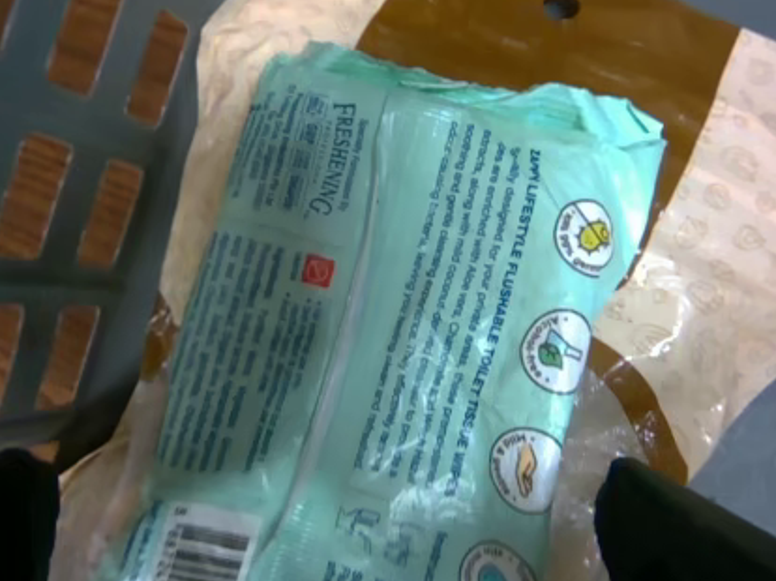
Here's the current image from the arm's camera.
Looking through the wrist camera, the vertical separation between the gripper's forward line and the barcode label seen at column 208, row 546 is 1.4cm down.
The TCP must translate sideways to align with the barcode label seen at column 208, row 546, by 1.8cm to the left.
